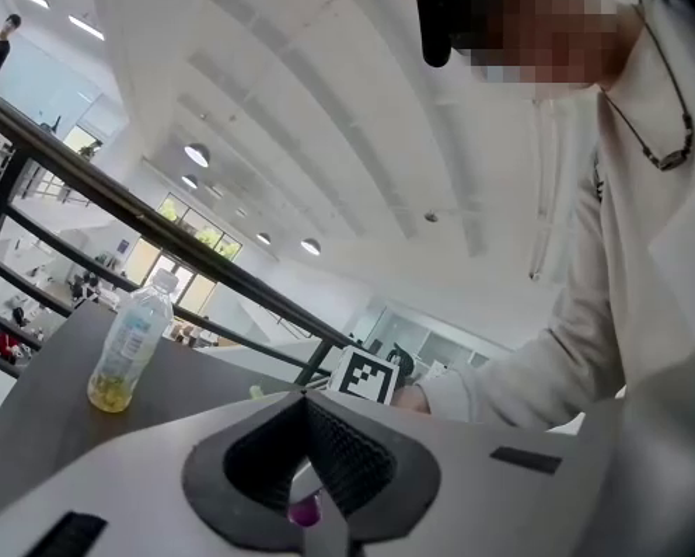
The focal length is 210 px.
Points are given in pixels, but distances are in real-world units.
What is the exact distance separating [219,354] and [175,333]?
5445 millimetres

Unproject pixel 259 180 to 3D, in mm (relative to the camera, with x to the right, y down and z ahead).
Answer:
(-2322, -2762, 5245)

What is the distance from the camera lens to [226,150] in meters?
4.451

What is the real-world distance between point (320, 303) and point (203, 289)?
4.379m

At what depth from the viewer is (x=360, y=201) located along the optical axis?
4.633 meters

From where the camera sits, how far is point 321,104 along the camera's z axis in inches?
101.43

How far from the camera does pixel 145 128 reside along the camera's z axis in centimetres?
275.0

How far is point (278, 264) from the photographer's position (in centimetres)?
729.4

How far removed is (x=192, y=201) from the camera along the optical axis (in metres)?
5.598

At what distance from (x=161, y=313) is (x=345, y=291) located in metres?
5.192

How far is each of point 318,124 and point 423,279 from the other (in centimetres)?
346.9

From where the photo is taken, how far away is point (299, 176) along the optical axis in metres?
4.585

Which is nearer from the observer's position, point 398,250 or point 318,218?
point 398,250

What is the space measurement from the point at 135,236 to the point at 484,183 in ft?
27.572

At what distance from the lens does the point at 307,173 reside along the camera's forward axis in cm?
424.2

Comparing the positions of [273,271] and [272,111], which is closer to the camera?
[272,111]

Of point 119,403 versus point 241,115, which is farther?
point 241,115

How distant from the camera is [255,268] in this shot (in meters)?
6.860

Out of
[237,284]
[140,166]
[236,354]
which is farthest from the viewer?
[140,166]

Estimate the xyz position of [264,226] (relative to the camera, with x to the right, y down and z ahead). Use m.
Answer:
(-2.808, -1.821, 6.795)

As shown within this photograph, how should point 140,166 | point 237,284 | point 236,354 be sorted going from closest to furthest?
1. point 237,284
2. point 236,354
3. point 140,166

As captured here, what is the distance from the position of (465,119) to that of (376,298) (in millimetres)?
3885

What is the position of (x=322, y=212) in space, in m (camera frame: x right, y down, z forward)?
(-0.628, -1.789, 5.604)
